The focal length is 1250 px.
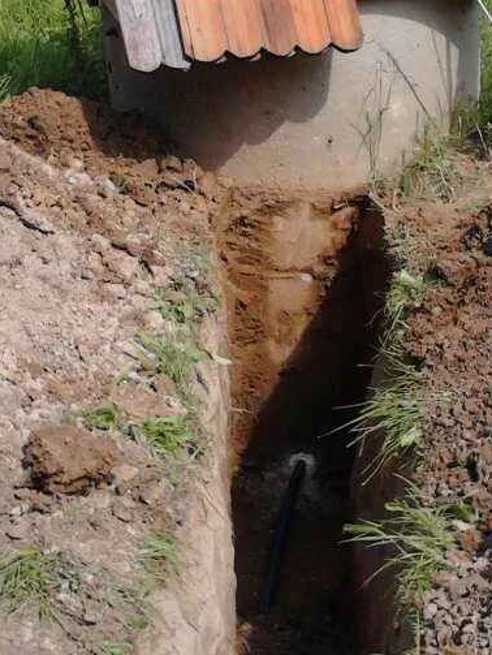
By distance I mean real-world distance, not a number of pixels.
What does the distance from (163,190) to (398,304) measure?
1.07 meters

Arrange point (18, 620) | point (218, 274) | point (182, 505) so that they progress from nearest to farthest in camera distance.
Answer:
point (18, 620), point (182, 505), point (218, 274)

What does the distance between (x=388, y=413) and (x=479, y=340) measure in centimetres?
40

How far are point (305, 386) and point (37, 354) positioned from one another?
6.46 ft

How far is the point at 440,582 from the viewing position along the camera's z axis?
331 centimetres

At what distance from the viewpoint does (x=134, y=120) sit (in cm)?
509

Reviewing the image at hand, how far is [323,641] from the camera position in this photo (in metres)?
4.66

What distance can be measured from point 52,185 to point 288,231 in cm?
109

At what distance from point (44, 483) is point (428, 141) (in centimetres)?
262

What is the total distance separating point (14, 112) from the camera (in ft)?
16.0

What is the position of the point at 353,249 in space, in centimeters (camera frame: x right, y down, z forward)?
(46, -33, 532)

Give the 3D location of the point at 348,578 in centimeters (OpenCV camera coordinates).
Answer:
(40, 98, 490)

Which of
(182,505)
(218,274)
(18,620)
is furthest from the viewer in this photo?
(218,274)

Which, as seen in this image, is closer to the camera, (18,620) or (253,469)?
(18,620)

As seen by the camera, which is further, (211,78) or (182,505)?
(211,78)

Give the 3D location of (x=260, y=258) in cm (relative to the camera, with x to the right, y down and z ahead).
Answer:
(6, -29, 527)

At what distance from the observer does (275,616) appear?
4.87 meters

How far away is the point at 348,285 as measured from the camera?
5.41 metres

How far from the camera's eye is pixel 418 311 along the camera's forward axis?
441 cm

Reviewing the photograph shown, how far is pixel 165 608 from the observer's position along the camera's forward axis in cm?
321

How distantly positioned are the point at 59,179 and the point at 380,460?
5.20 ft

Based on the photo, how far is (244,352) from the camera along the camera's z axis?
5.47 metres

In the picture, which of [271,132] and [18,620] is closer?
[18,620]
